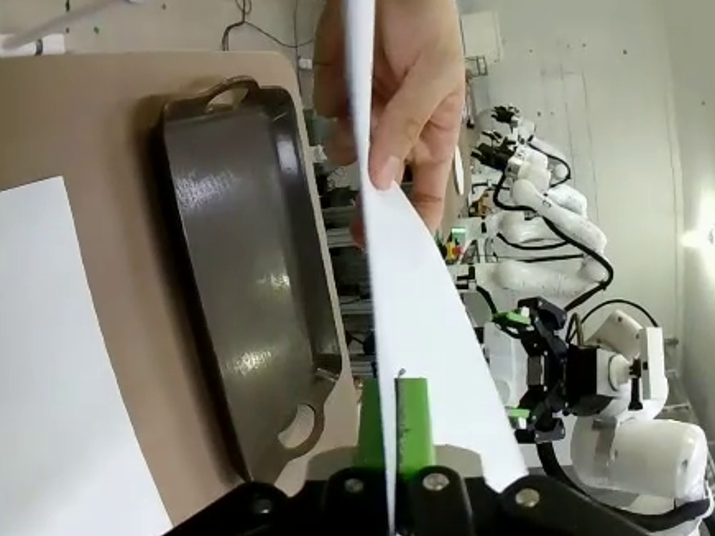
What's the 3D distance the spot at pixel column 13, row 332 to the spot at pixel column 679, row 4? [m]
Approximately 4.61 meters
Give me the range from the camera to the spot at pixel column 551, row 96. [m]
Approximately 4.39 meters
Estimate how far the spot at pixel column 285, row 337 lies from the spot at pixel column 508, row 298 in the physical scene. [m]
Approximately 1.71 meters
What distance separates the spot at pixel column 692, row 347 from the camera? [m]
Approximately 4.68 meters
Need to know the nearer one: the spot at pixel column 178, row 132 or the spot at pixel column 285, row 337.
The spot at pixel column 178, row 132
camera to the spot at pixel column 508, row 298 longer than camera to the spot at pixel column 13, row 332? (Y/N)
Y
